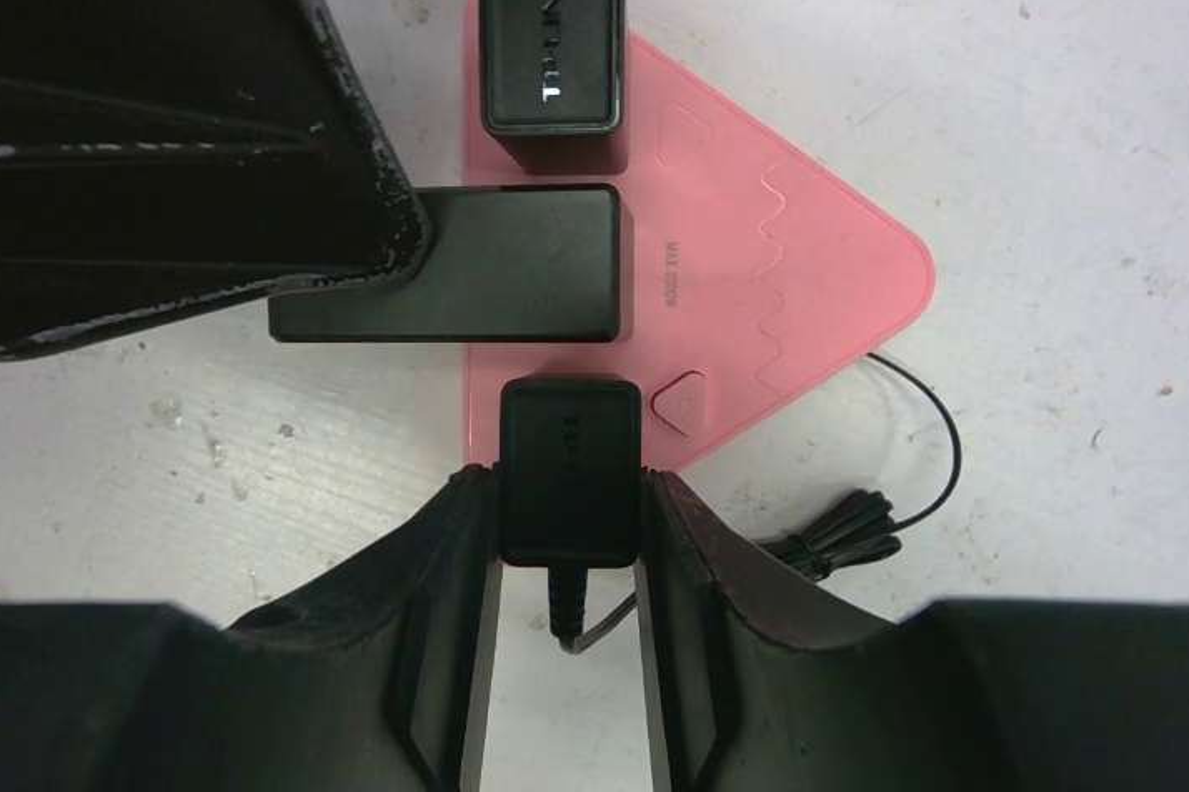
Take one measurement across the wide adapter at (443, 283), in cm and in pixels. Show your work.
Physical size ~ 2.9 cm
Edges: (443, 188), (443, 341)
Size in the image = 341 - 188 = 153 px
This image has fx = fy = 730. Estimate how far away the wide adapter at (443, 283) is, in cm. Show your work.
Depth = focal length * physical size / size in the image = 730 * 2.9 / 153 = 13.8 cm
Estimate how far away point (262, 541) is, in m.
0.209
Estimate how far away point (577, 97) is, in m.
0.127
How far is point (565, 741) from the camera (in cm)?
22.7
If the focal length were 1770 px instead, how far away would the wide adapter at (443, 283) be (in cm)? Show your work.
Depth = focal length * physical size / size in the image = 1770 * 2.9 / 153 = 33.5 cm
